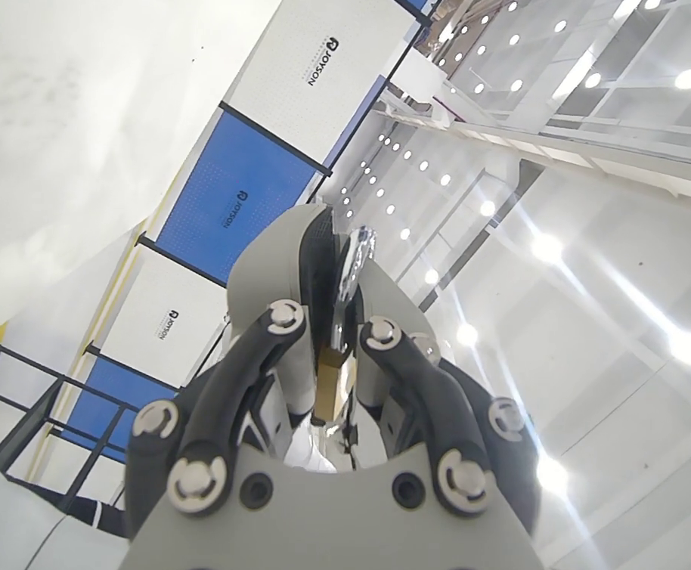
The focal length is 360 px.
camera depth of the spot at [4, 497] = 36.9 centimetres
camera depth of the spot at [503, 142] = 828.1 centimetres
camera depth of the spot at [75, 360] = 413.1 centimetres
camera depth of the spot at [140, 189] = 48.8 centimetres
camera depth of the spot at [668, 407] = 585.5 centimetres
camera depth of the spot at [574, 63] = 696.0 centimetres
